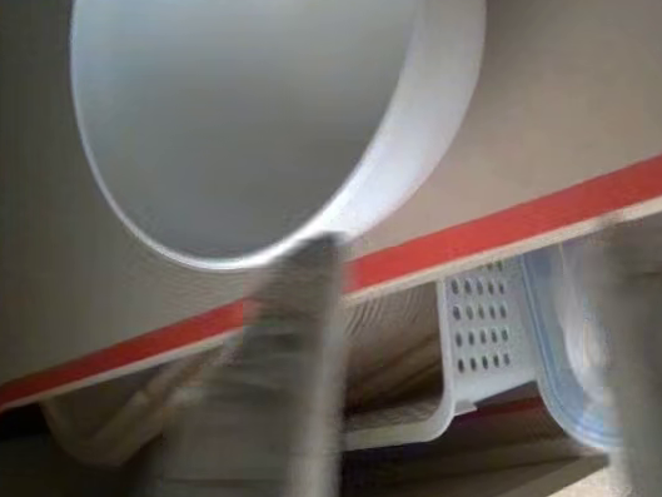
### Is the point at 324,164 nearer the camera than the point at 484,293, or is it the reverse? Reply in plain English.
Should be the point at 324,164.

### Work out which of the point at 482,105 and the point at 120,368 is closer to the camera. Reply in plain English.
The point at 482,105 is nearer the lens.

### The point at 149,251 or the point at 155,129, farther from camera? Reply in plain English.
The point at 149,251 is more distant.

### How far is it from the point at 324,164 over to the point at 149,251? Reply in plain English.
Looks like 9.9 centimeters.

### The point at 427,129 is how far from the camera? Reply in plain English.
Roughly 17.3 centimeters.

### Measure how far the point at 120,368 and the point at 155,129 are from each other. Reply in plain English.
Somewhere around 12.1 centimeters.

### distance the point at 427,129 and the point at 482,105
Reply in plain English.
About 4.7 centimeters apart.

